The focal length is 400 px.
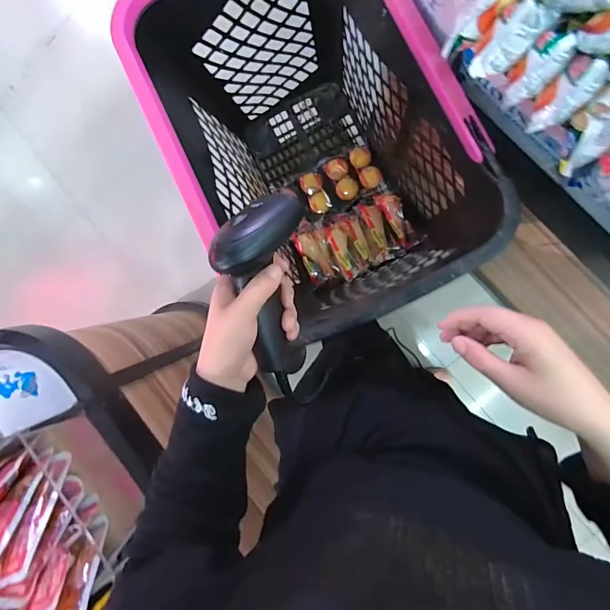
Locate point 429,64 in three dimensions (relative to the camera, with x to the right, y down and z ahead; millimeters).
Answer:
(153, -298, 452)

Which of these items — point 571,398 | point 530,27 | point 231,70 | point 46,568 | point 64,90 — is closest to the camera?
point 571,398

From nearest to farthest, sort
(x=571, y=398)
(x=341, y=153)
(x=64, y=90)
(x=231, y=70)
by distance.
1. (x=571, y=398)
2. (x=231, y=70)
3. (x=341, y=153)
4. (x=64, y=90)

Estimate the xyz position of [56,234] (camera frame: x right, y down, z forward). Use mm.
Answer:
(-937, -281, 1453)

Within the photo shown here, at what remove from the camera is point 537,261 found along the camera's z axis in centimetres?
74.0

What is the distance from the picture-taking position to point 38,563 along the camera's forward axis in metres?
0.49

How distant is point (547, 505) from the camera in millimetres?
431

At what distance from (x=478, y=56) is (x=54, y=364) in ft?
2.35

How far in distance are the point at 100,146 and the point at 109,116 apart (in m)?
0.12

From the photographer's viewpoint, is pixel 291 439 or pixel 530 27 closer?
pixel 530 27

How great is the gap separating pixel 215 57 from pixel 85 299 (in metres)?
1.10

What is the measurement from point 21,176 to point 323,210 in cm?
122.3

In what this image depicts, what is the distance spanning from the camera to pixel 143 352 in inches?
35.14

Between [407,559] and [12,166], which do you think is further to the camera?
[12,166]

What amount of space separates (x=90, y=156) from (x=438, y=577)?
66.95 inches

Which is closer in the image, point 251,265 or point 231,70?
point 251,265

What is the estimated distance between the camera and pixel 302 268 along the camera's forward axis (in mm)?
860

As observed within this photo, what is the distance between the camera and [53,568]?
50.3cm

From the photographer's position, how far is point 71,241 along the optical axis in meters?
1.47

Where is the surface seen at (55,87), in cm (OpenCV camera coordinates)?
(-90.9, -79.9, 133.0)

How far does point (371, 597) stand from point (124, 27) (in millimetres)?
668

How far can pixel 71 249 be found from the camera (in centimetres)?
146.7

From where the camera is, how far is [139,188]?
1578mm
